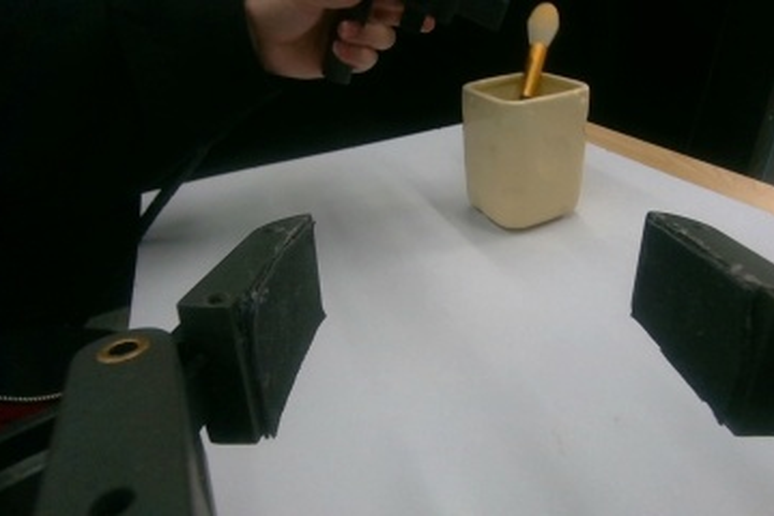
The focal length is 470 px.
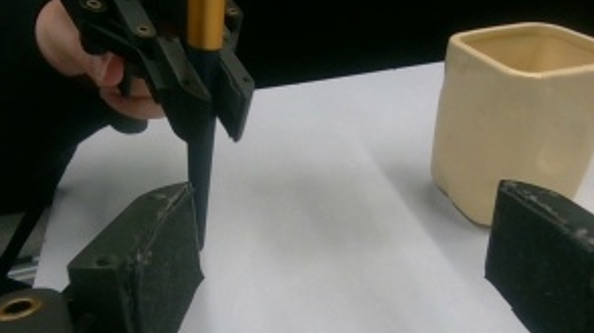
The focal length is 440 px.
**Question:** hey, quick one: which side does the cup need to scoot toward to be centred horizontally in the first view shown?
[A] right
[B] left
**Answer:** B

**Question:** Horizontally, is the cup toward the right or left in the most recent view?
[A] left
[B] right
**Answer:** B

